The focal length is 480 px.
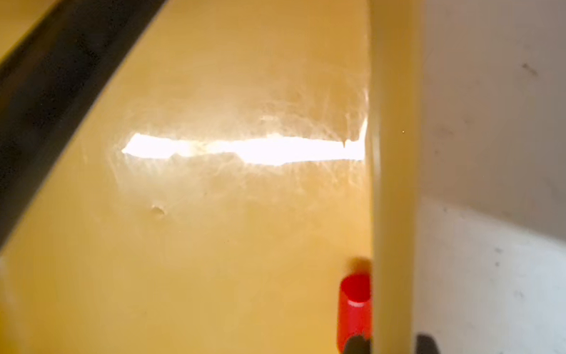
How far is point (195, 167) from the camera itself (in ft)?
0.472

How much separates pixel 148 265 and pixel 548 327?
119 mm

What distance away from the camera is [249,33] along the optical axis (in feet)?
0.394

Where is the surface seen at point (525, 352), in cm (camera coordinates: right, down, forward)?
(6.4, 4.2, 12.5)

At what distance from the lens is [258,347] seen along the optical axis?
0.166 m

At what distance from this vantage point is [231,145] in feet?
0.447

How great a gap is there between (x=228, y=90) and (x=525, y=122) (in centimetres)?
7.5

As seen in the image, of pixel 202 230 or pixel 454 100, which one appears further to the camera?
pixel 202 230

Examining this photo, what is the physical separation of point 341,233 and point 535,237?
0.051 meters

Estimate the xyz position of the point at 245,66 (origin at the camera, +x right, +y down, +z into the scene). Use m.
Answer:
(-0.009, -0.027, 0.124)

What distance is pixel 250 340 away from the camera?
167 mm

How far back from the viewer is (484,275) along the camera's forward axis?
0.121 m

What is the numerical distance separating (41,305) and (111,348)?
0.028 metres

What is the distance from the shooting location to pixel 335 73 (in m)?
0.117

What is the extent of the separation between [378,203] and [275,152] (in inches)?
2.80

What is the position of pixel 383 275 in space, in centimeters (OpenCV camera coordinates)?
(1.4, 1.2, 6.6)

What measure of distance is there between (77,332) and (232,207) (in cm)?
8.8

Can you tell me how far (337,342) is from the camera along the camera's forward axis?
0.151 metres

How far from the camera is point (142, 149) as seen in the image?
148mm
